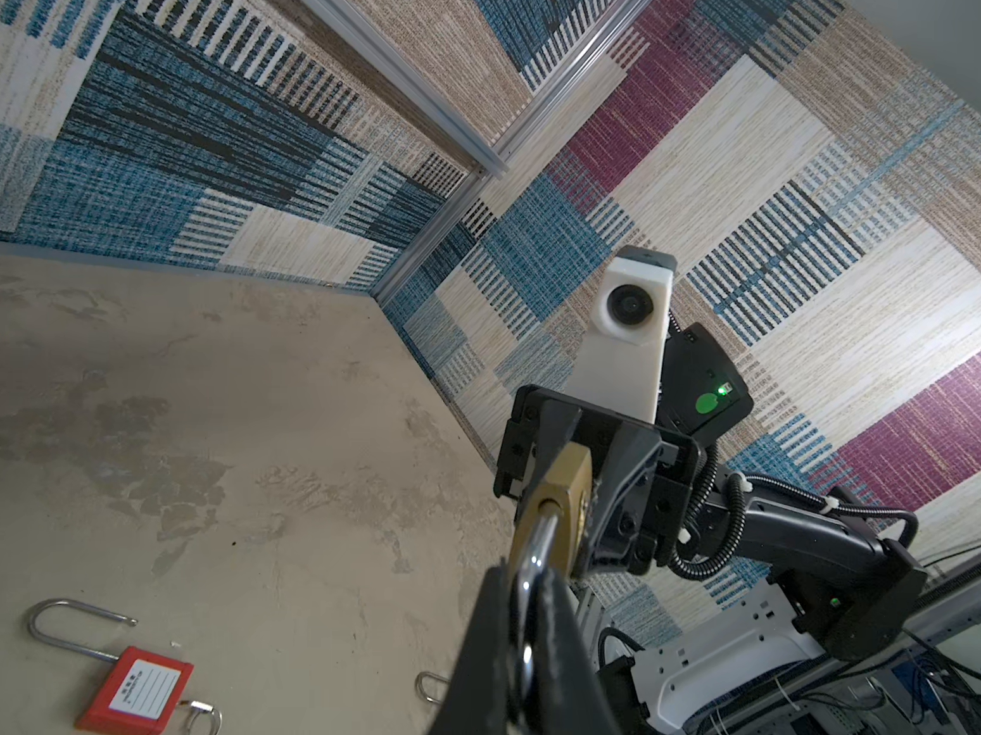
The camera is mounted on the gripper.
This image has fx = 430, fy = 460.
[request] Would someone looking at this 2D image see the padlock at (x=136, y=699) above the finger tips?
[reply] no
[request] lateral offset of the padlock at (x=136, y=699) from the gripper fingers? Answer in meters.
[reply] 0.257 m left
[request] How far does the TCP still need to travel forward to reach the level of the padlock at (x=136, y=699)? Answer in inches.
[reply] about 3.8 in
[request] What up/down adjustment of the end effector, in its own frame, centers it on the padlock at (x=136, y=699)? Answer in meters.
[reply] 0.234 m down
